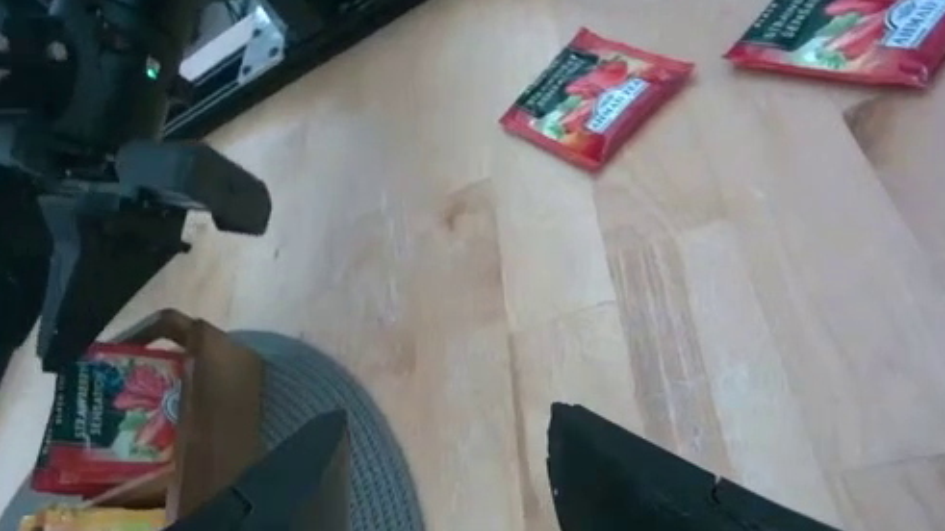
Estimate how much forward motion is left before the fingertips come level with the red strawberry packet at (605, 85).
That'd be 22.4cm.
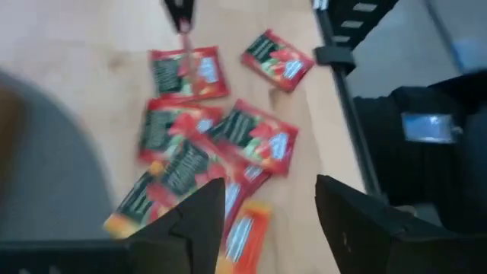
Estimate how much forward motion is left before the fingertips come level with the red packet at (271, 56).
That'd be 21.9cm.
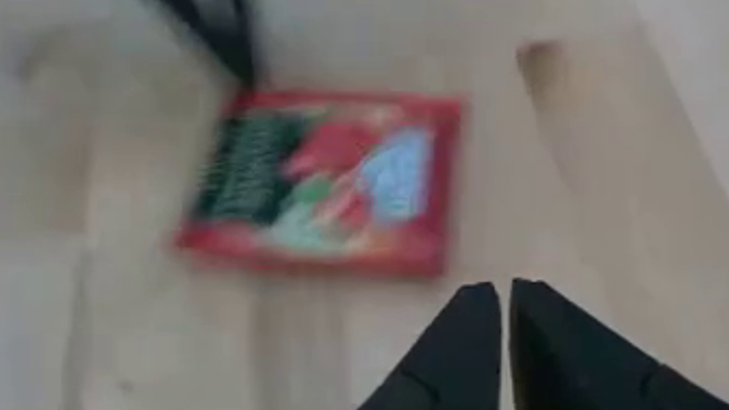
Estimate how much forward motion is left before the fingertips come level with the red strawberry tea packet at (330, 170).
That'd be 10.5cm.
